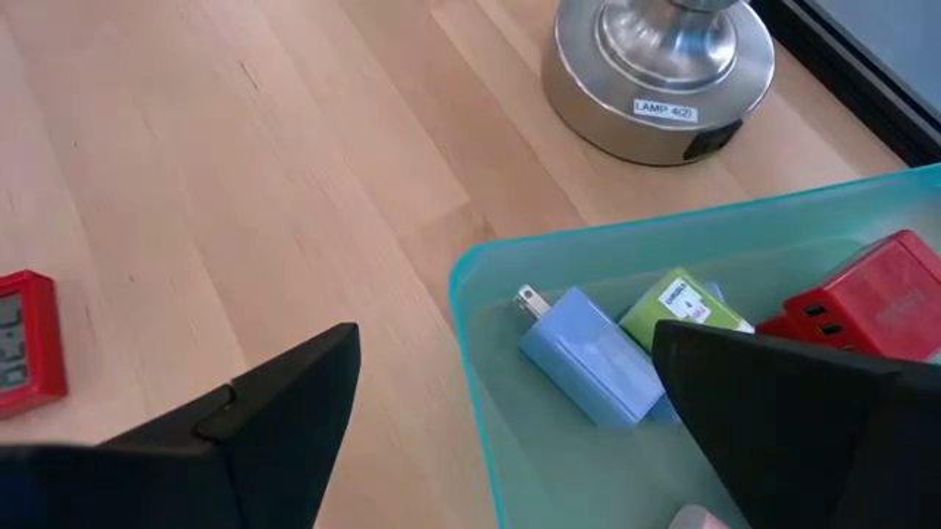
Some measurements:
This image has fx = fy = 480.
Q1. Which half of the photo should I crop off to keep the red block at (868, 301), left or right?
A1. left

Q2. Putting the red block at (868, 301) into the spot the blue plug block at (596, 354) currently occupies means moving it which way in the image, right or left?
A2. left

